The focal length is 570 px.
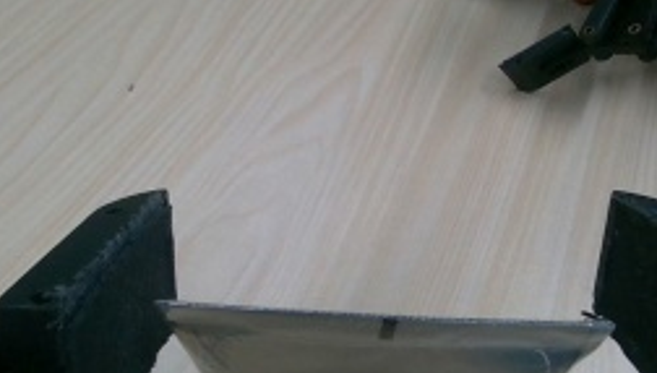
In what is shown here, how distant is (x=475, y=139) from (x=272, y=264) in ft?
0.411

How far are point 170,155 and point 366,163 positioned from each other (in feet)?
0.317

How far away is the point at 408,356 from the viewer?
0.234ft

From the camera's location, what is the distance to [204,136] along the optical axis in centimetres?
28.8

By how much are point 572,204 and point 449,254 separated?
0.068 meters

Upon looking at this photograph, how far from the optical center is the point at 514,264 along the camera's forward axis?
0.248 m

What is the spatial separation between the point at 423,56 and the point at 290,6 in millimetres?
91

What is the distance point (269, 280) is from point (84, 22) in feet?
0.691

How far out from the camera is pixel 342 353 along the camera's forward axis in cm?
7.2

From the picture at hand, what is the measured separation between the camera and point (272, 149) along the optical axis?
0.930 feet

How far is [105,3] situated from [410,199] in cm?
23.1

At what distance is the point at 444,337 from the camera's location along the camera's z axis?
0.069 meters

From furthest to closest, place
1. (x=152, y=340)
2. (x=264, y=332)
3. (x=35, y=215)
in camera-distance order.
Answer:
(x=35, y=215) > (x=152, y=340) > (x=264, y=332)

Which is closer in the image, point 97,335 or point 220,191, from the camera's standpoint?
point 97,335

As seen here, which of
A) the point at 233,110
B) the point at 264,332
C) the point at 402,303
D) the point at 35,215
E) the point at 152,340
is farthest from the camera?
the point at 233,110

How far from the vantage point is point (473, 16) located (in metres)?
0.355

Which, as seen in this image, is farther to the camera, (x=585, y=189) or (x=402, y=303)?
(x=585, y=189)

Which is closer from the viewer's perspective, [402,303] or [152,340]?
[152,340]

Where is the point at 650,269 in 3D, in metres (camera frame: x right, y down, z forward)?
(0.050, 0.013, 0.087)

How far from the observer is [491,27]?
34.8 cm

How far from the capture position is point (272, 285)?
23.8 centimetres

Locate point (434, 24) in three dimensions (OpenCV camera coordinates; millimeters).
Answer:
(65, -100, 349)

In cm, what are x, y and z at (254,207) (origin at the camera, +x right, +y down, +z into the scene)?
(-3.4, 1.0, 26.3)
